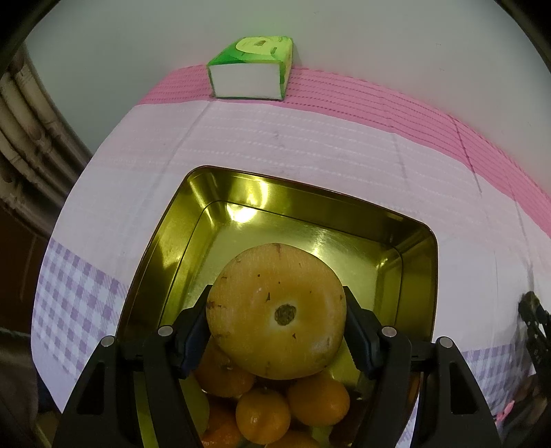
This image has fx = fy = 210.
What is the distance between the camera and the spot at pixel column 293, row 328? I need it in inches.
That's 3.1 in.
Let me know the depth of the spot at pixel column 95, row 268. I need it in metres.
0.149 m or so.
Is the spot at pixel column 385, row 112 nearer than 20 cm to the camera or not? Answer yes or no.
no
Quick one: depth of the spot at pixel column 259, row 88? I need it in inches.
Close to 8.8 in.
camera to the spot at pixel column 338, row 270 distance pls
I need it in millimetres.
Maybe 153 mm.
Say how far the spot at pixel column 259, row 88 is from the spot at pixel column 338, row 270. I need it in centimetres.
approx 23.3 cm
